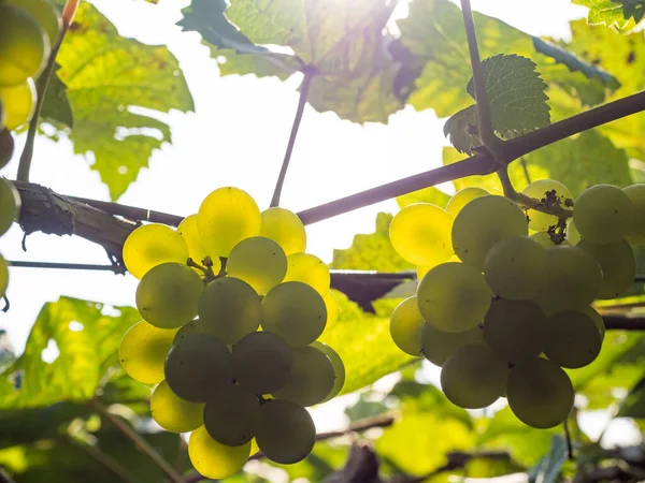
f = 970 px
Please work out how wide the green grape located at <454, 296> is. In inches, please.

About 0.8 inches.

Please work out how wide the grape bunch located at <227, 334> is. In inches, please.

About 2.4 inches.

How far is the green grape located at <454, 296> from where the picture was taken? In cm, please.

That's 26.2 centimeters.

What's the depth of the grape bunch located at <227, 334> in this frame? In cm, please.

26.1 centimeters.

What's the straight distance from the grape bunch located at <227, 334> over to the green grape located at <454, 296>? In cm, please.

Estimated: 6.2 centimeters.

